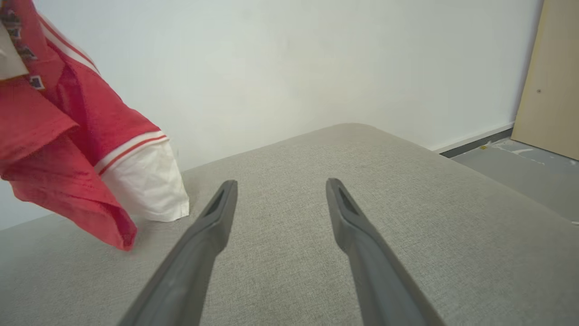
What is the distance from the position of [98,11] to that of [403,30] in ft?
2.595

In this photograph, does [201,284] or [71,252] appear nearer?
[201,284]

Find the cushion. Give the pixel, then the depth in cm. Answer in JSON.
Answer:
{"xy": [316, 253], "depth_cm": 23.1}

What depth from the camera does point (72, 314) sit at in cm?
21.5

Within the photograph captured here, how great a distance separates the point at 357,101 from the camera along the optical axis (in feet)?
2.313

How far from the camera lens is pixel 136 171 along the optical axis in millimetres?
267

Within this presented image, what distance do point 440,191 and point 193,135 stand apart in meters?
0.603

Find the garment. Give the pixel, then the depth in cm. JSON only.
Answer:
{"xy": [68, 149], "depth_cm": 21.4}

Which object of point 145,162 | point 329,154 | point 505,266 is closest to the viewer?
point 505,266

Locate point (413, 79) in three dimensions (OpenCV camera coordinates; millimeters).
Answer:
(400, -333, 717)

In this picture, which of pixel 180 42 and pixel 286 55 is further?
pixel 286 55

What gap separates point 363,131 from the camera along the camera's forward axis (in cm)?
50.5

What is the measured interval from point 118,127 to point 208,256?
266mm

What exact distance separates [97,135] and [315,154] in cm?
31.9

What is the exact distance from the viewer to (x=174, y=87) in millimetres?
568

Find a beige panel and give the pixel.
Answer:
(552, 77)

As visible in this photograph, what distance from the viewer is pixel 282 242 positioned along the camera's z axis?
0.248m

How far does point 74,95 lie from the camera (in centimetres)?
23.1

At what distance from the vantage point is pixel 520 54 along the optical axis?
778 mm

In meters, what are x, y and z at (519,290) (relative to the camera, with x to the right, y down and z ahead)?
(0.181, 0.088, 0.166)
